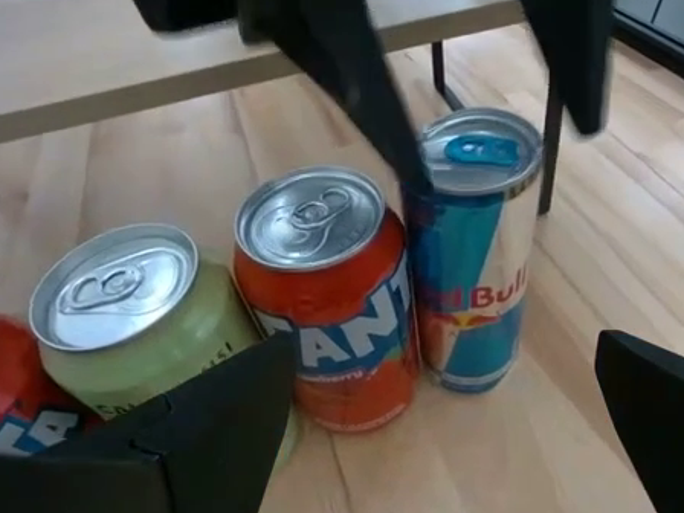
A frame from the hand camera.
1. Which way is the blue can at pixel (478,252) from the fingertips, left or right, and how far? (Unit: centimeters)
right by 1.6 cm
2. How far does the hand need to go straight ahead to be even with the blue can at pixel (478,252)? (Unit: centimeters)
approximately 7.5 cm
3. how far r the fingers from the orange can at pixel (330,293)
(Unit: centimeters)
approximately 6.8 cm
